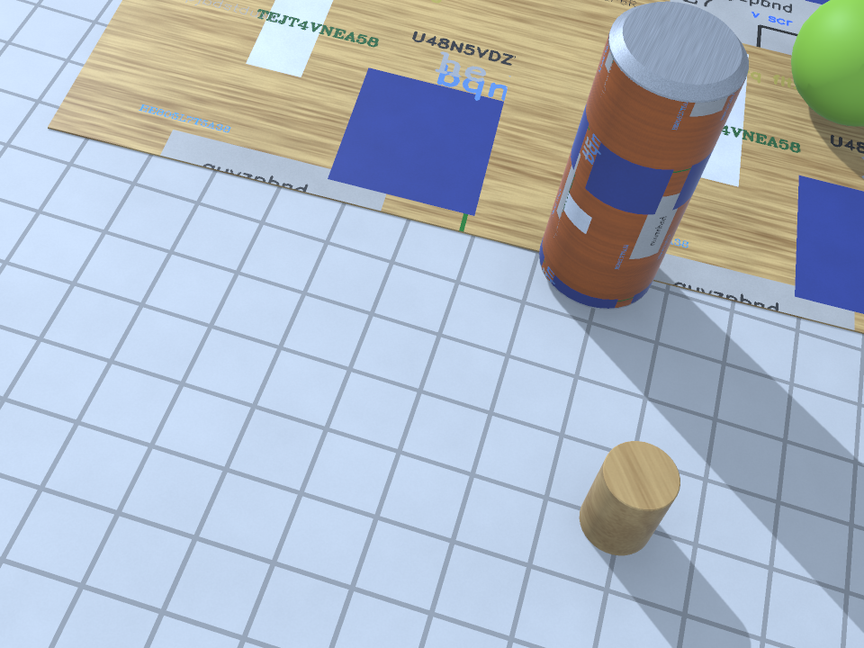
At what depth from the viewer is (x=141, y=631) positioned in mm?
422

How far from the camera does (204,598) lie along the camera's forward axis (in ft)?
1.417

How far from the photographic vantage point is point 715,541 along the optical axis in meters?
0.474

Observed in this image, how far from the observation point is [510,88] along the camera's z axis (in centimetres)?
61.0

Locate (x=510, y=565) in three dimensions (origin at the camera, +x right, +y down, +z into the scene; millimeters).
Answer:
(30, 92, 456)

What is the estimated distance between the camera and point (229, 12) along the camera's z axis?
0.615 metres

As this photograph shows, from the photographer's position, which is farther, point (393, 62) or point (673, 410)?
point (393, 62)

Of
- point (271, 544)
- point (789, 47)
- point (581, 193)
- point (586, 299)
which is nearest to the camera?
point (271, 544)

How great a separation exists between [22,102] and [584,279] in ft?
0.902

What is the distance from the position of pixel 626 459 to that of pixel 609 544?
3.7cm

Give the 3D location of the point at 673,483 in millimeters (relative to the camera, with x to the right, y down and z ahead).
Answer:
(89, 59, 441)

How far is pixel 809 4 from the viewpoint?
684mm

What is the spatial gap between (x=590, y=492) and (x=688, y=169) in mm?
130

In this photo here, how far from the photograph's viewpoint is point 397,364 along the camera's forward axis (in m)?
0.503

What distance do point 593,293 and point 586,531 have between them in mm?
109

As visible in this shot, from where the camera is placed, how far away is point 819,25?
23.41 inches

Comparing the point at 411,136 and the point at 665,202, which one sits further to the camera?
the point at 411,136
